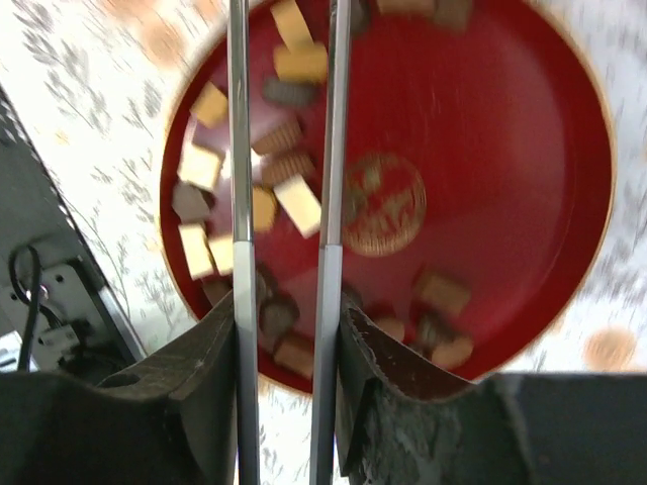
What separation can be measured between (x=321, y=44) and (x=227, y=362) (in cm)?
22.5

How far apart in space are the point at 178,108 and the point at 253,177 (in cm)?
6.4

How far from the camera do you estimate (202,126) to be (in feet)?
0.931

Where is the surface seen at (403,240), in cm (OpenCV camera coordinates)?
(5.8, -0.1, 32.3)

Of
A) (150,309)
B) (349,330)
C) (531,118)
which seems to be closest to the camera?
(349,330)

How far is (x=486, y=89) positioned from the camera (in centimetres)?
29.7

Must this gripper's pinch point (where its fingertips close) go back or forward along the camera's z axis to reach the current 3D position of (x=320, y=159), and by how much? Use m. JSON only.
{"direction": "forward", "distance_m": 0.148}

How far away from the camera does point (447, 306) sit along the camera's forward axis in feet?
1.055

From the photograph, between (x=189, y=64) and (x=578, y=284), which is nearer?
(x=189, y=64)

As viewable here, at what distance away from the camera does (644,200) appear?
0.329 metres

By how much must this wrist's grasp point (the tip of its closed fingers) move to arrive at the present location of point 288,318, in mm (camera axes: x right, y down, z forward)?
(-14, 36, 170)

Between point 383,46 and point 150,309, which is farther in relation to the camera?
point 150,309

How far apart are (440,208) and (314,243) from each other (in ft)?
0.304

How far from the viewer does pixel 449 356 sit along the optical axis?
13.14 inches

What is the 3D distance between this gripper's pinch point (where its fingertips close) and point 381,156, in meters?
0.183

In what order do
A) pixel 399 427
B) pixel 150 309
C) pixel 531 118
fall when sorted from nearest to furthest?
pixel 399 427, pixel 531 118, pixel 150 309

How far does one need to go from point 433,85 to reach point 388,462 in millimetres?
272

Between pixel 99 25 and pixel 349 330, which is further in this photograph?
pixel 99 25

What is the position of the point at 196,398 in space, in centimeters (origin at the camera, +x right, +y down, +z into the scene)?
(-2.2, 2.7, 7.3)

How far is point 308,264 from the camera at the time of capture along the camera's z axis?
0.324 metres

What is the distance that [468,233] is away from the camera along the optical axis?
12.82 inches

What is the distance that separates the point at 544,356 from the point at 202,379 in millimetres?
350

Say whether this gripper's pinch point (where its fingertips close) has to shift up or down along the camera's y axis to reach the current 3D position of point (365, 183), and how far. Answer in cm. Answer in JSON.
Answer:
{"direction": "up", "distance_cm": 6.1}

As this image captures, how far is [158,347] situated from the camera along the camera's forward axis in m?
0.339

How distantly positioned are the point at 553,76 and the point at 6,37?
36.0 cm

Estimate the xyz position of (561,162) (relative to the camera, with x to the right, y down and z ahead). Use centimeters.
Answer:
(16.4, -5.5, 31.4)

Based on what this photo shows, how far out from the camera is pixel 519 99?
30.0 cm
